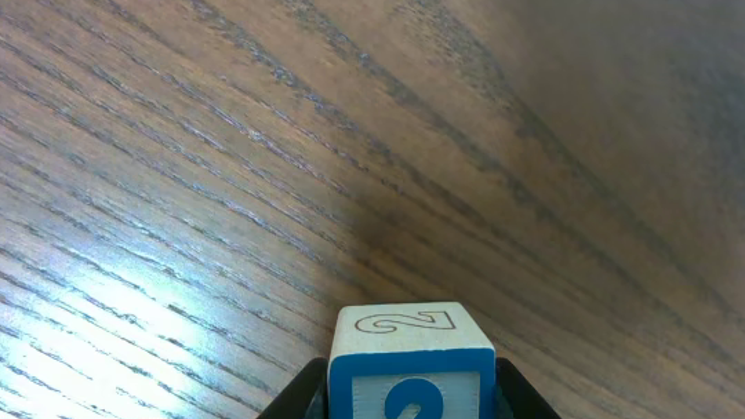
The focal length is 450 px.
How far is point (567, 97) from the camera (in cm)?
11.2
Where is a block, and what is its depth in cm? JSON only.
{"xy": [413, 350], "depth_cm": 8.1}
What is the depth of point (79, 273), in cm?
10.0
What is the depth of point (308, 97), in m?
0.10
